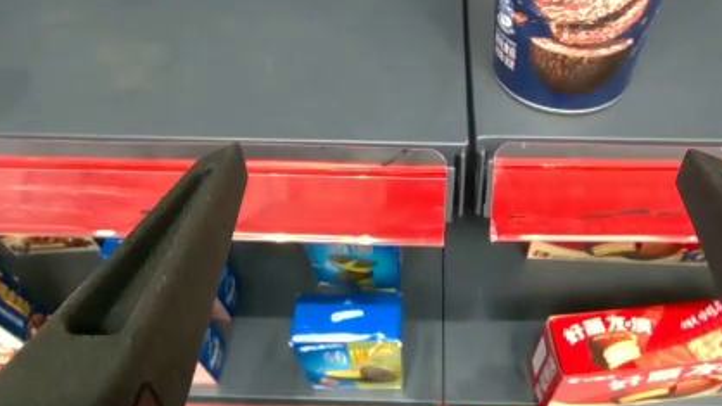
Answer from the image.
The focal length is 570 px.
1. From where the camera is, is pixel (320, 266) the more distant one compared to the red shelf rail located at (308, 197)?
Yep
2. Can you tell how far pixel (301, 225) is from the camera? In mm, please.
It's roughly 269 millimetres from the lens.
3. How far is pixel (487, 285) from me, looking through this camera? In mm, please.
Its depth is about 673 millimetres.
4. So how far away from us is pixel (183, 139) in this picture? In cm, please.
Around 26.7 centimetres.
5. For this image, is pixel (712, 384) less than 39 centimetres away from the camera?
Nope
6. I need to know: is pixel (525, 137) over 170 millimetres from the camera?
Yep
